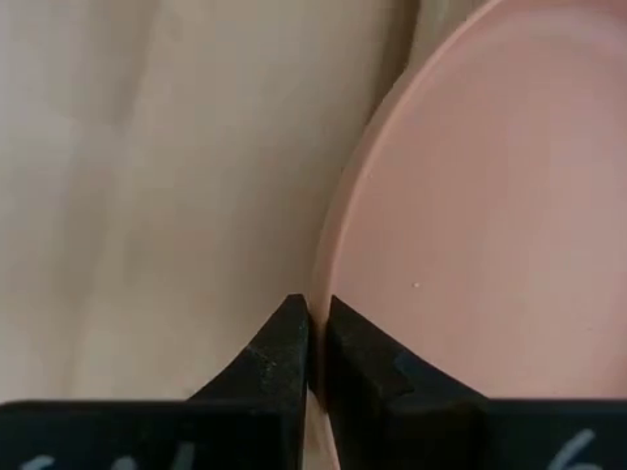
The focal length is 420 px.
Please tell me the depth of the point at (18, 206) as seen from the camera. I need it in millimeters. Just the number. -> 142
Please tell me the depth of the point at (610, 159) as seen from the camera. I need it in millimeters. Just the number. -> 161
Please tell me the depth of the point at (294, 137) as seen from the camera. I need it in millimeters. Just the number. -> 197
Please tell me the depth of the point at (200, 239) as seen from the camera. I need it in millimeters. Just the number. -> 178
Please tell me the depth of the point at (503, 78) as seen from the camera. I need it in millimeters. Just the number. -> 132
